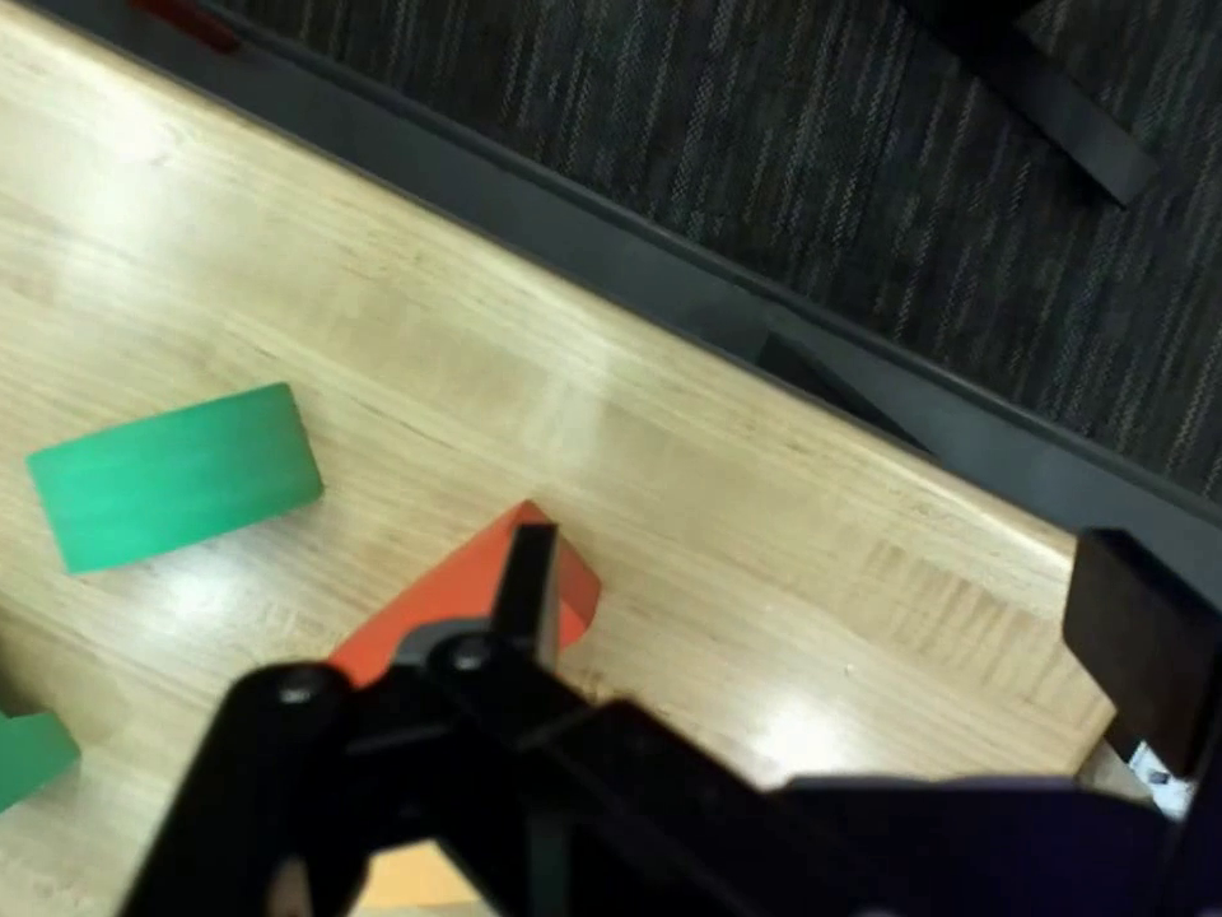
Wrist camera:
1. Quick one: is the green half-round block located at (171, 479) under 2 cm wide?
no
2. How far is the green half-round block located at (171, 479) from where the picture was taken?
25.5 cm
